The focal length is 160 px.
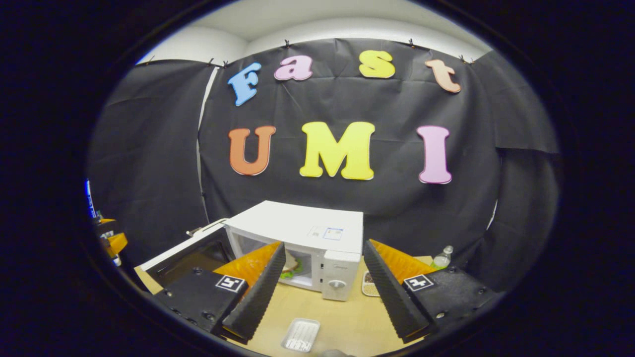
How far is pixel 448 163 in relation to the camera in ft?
1.841

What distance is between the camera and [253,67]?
2.500 ft

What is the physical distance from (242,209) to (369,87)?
1.079m

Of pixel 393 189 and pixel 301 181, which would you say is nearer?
pixel 393 189

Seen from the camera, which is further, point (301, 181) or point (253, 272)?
point (301, 181)

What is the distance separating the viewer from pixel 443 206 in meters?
0.591

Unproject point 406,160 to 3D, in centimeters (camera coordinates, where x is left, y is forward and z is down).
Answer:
(-39.7, 64.5, -11.2)

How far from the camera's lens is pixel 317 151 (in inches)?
30.06

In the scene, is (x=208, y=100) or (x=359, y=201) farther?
(x=208, y=100)

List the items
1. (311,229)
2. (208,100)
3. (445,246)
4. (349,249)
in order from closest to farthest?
(349,249)
(311,229)
(445,246)
(208,100)

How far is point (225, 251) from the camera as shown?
1.261 feet

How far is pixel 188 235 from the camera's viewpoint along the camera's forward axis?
46.1cm

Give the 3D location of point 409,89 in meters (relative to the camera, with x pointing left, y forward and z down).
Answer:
(-0.465, 0.591, -0.537)

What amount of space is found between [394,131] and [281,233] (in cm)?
67.2

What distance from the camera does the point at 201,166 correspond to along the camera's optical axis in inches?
36.76

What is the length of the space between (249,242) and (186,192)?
78.0cm

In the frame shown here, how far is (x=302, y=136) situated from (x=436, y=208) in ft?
2.570

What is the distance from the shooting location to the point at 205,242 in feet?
1.072

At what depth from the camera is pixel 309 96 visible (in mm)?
738

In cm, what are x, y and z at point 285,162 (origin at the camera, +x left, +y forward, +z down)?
(16.9, 79.9, -11.1)

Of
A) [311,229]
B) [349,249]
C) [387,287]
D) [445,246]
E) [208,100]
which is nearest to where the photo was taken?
[387,287]

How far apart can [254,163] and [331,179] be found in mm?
443

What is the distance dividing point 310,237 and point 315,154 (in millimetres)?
489
